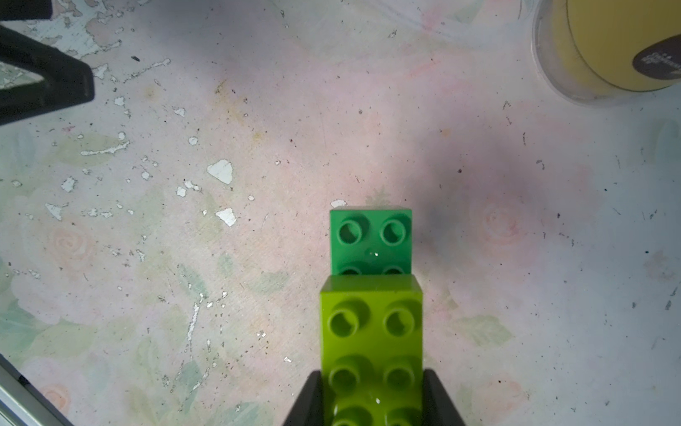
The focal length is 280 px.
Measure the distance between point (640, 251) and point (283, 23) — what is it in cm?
36.6

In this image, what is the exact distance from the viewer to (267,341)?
257mm

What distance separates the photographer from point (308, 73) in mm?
242

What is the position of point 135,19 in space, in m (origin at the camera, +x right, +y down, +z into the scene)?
(-0.163, -0.145, 0.247)

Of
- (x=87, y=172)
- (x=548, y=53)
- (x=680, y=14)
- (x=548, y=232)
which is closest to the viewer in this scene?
(x=680, y=14)

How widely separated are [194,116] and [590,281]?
375 mm

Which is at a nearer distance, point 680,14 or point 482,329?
point 680,14

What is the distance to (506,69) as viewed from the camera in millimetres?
231

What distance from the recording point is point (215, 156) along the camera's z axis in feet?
0.822

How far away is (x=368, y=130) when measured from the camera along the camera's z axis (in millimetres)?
241

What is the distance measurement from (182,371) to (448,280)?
25.0 centimetres

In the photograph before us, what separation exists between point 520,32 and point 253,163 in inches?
9.83

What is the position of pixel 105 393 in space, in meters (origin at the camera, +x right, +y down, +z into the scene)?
(-0.209, 0.151, 0.270)

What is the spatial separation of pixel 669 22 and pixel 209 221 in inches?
12.48

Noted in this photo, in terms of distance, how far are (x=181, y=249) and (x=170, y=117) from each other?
104mm

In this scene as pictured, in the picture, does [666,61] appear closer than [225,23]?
Yes

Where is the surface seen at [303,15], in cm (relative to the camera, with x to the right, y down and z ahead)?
(-2.9, -15.2, 24.0)

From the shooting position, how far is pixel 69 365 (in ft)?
0.885

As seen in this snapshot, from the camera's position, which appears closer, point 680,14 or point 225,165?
point 680,14

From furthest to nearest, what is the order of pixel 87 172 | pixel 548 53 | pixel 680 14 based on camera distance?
pixel 87 172
pixel 548 53
pixel 680 14

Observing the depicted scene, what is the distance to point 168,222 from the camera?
0.256 m

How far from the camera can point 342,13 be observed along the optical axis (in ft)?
0.780

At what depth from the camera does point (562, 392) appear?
0.796 feet
